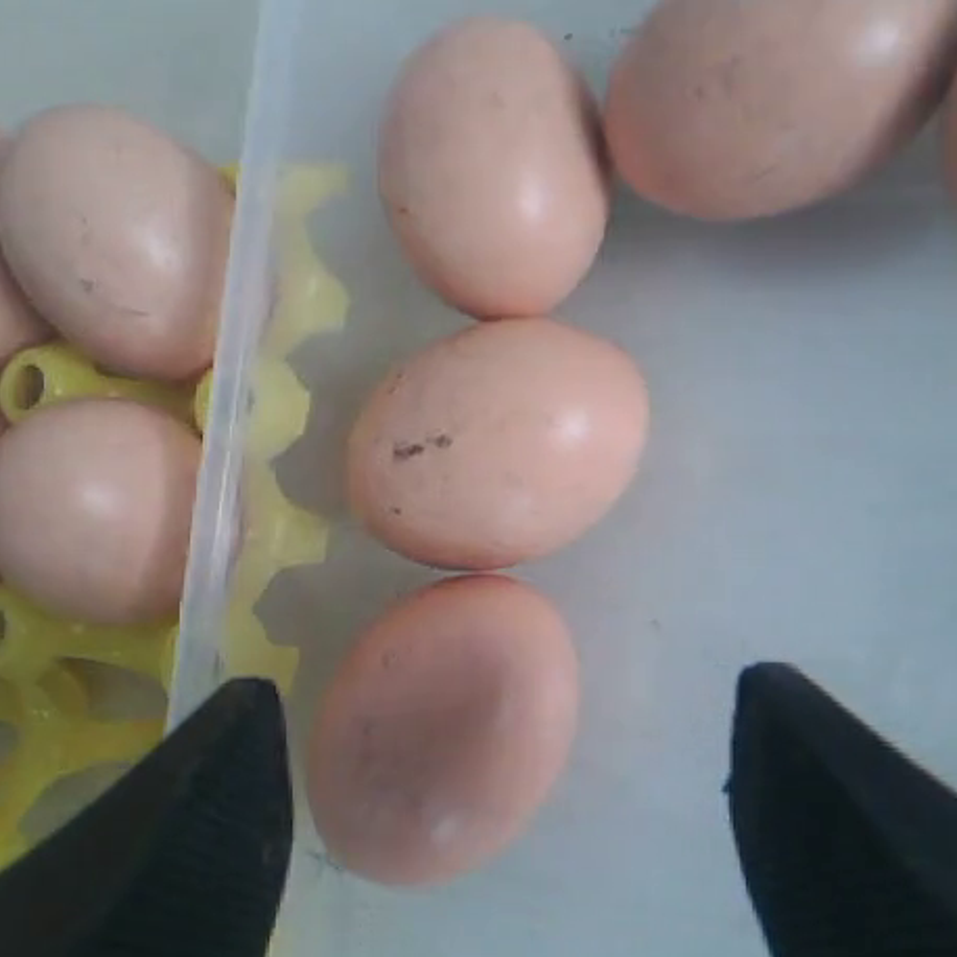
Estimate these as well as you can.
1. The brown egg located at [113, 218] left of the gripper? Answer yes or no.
yes
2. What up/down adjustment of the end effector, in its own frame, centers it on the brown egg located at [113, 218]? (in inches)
2.0 in up
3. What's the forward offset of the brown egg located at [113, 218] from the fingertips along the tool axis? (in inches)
3.2 in
